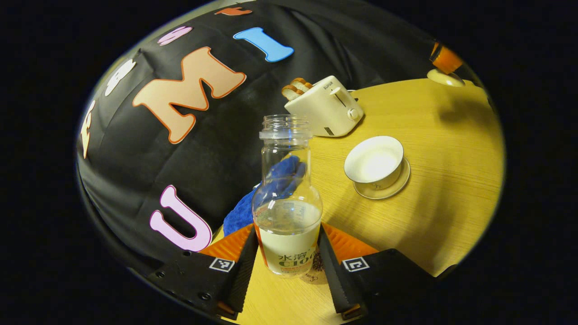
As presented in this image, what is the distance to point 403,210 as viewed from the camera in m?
0.135

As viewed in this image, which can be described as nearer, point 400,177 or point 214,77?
point 400,177

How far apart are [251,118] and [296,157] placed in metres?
0.435

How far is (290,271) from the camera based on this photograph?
0.109m

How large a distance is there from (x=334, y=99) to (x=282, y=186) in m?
0.297

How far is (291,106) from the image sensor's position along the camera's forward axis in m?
0.373

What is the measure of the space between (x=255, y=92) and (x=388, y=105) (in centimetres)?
45.3

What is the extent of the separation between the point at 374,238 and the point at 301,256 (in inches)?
4.05

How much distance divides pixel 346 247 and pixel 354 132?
33.6 centimetres

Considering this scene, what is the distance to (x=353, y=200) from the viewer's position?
20.8cm

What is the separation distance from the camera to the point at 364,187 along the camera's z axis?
19.5cm

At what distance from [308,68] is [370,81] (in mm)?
325

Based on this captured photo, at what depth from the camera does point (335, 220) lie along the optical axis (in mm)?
201

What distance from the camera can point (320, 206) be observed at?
4.36 inches

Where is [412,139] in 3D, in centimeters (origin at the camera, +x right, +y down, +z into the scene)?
(23.6, -5.4, 19.9)

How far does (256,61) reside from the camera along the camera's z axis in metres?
0.405

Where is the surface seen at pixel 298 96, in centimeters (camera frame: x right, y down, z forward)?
(2.2, -20.3, 34.3)

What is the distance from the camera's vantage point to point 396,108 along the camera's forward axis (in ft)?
0.976

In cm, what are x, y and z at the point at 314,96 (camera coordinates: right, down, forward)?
(5.5, -17.6, 29.2)

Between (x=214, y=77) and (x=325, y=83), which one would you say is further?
(x=214, y=77)

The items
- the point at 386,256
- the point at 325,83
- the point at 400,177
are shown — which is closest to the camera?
the point at 386,256

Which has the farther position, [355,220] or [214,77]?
[214,77]

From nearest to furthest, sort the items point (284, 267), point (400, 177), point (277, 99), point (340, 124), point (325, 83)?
point (284, 267)
point (400, 177)
point (325, 83)
point (340, 124)
point (277, 99)
